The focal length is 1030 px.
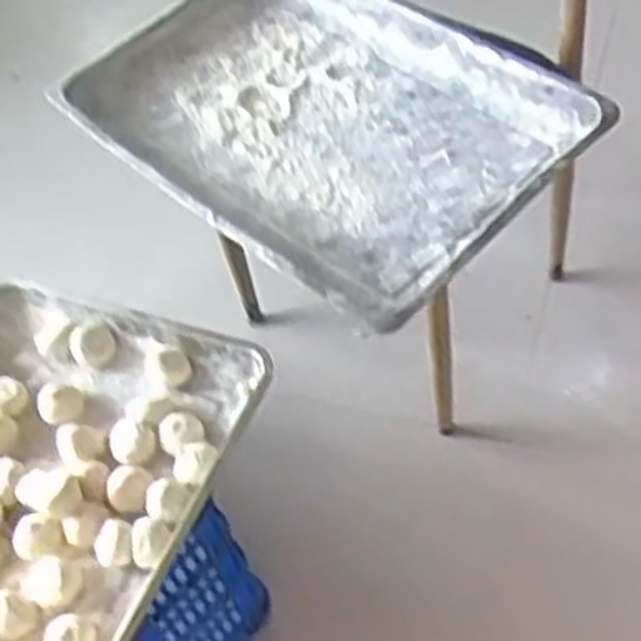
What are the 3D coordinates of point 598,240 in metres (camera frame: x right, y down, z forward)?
(0.433, -0.124, 1.589)

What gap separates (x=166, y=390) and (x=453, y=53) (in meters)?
0.499

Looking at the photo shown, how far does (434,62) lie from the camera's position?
3.911ft

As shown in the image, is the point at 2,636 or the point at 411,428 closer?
the point at 2,636

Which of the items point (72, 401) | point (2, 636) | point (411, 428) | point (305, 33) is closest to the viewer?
point (2, 636)

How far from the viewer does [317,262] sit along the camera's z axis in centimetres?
108.9

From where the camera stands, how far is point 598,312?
1.584 m

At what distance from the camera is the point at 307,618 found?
4.255ft

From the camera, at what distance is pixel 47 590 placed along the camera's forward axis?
1023 mm

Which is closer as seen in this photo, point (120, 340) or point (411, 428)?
point (120, 340)

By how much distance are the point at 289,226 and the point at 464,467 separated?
17.86 inches

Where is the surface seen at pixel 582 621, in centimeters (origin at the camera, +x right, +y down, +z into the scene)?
(34.0, 39.2, 132.7)

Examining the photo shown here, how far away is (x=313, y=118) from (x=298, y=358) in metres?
0.511

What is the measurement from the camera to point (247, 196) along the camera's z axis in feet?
3.877

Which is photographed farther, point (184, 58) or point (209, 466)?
point (184, 58)

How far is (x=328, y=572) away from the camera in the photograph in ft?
4.315

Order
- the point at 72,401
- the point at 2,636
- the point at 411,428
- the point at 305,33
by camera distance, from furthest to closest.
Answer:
the point at 411,428 → the point at 305,33 → the point at 72,401 → the point at 2,636

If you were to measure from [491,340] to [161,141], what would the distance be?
1.787 feet

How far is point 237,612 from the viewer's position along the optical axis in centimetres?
125.3

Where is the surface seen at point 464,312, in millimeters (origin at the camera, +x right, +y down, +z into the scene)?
(202, -12, 1439)

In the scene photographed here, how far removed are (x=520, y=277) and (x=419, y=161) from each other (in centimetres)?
39.5

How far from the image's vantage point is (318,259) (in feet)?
3.579

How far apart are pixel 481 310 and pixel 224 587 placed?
53.1cm
